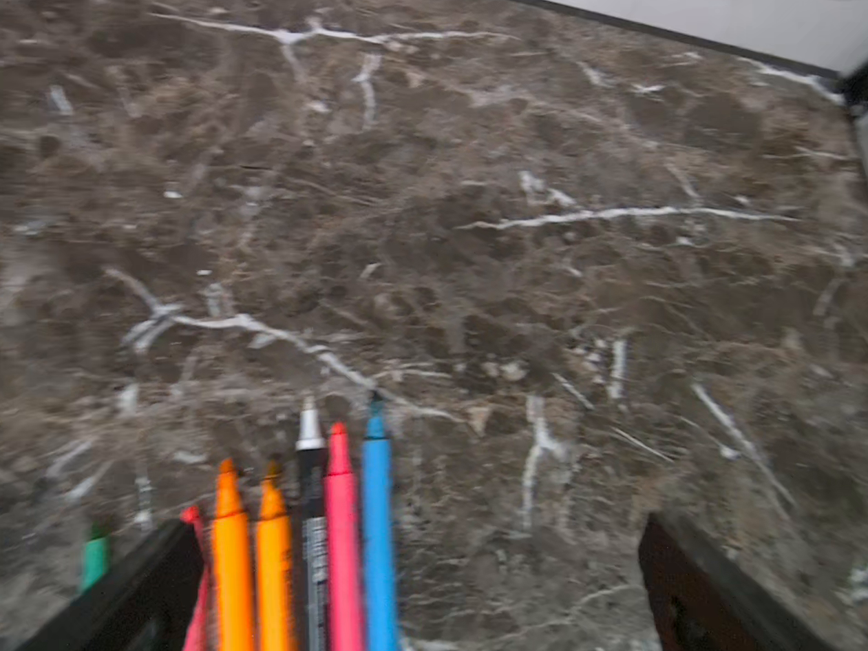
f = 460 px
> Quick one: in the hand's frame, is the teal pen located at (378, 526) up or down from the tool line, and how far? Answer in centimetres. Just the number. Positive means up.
-12.3
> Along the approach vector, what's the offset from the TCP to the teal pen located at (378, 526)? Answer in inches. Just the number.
3.8
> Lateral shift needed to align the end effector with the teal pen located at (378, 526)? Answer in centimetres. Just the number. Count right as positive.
-2.2
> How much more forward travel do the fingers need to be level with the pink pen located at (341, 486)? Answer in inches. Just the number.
4.3
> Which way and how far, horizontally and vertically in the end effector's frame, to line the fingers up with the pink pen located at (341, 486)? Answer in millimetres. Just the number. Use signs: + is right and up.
-42, -110
